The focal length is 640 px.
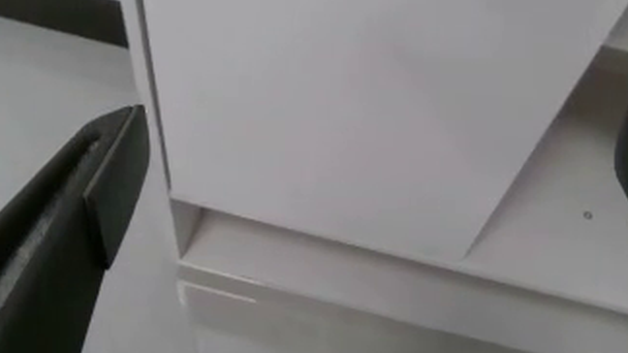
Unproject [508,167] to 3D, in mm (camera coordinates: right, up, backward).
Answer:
(130, 6, -419)

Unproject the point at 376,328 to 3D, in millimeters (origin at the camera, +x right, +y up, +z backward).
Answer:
(65, -158, -661)

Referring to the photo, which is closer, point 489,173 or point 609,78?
point 489,173

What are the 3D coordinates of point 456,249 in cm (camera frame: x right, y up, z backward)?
(11.7, -6.0, -51.8)

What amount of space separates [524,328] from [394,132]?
13.61 inches

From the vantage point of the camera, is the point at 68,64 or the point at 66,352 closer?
the point at 66,352

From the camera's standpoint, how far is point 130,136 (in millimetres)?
122

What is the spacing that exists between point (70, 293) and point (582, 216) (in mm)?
551

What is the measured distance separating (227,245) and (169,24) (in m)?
0.335

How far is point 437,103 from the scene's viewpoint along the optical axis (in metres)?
0.384

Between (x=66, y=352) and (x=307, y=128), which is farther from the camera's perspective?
(x=307, y=128)

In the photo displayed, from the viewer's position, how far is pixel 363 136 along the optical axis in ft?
1.397

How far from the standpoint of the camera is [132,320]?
2.110 feet

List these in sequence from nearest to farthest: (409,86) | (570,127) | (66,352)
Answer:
(66,352) → (409,86) → (570,127)

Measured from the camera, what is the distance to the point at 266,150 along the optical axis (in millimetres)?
462

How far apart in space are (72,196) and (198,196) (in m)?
0.441

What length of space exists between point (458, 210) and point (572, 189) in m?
0.175

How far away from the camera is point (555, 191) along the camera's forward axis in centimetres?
58.2

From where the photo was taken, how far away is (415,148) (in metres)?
0.424

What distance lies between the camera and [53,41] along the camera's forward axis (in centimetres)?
81.9

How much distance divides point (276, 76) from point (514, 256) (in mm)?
282

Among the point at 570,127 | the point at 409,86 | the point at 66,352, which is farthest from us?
the point at 570,127

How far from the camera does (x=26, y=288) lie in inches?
3.36
